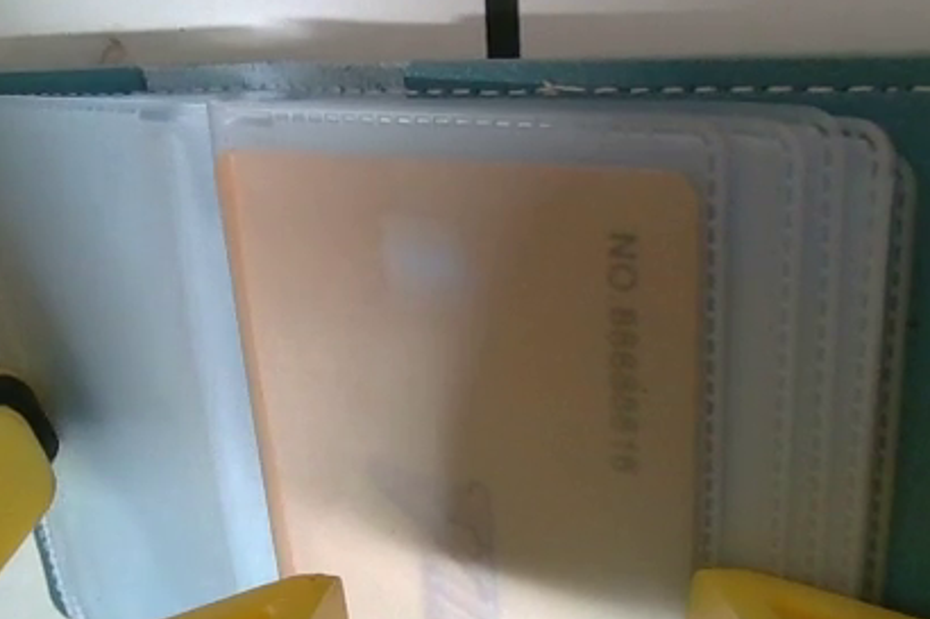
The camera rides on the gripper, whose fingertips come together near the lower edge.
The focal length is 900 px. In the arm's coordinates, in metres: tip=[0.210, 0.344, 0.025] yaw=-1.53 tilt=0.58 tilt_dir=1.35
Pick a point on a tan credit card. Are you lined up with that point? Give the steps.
Tan credit card: pixel (470, 334)
Where the gripper would land: (545, 592)
Offset right in the picture ~ -0.008 m
Offset up in the picture ~ 0.028 m
Picture right, in the arm's axes = (cos(yaw), sin(yaw)) = (cos(-1.53), sin(-1.53)) = (0.041, -0.999)
Picture up, in the arm's axes = (-sin(yaw), cos(yaw)) = (0.999, 0.041)
Move = offset right * picture right + offset up * picture up = -0.008 * (0.041, -0.999) + 0.028 * (0.999, 0.041) = (0.028, 0.009) m
Goal = tip + move = (0.210, 0.344) + (0.028, 0.009) = (0.238, 0.353) m
Length of the move = sqrt(0.028**2 + 0.009**2) = 0.029 m
Lined up (within 0.02 m)? 0.029 >= 0.02, so no
